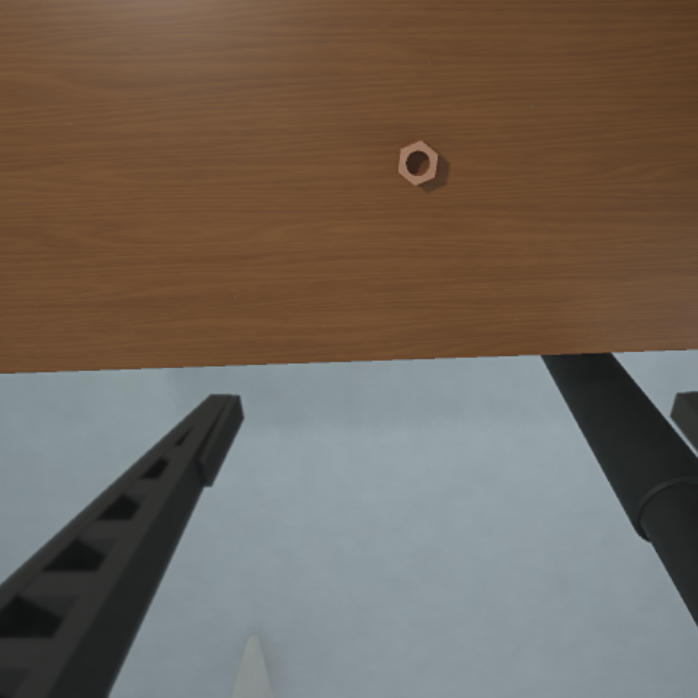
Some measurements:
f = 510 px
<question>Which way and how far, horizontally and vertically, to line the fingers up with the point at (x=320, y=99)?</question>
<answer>left by 6.8 cm, up by 4.6 cm</answer>
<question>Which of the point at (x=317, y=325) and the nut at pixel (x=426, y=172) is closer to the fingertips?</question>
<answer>the nut at pixel (x=426, y=172)</answer>
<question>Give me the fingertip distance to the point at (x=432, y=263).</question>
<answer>30.2 cm</answer>
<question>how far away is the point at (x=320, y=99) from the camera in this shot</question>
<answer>34.4 cm</answer>
